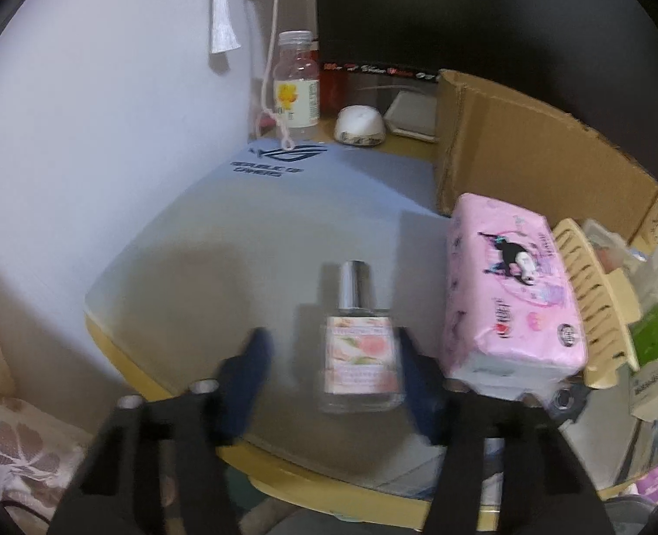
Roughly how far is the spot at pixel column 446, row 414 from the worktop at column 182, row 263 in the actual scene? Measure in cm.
17.8cm
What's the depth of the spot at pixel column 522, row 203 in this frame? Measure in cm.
16.0cm
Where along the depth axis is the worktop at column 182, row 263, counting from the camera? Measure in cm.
16.9cm
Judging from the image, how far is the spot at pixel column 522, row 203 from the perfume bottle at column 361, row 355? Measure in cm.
16.7cm
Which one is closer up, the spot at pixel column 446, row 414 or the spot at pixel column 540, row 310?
The spot at pixel column 446, row 414
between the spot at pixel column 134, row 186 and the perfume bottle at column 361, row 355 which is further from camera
The spot at pixel column 134, row 186
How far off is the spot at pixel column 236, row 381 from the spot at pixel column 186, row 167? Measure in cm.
28.2cm
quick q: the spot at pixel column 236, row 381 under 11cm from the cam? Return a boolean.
True
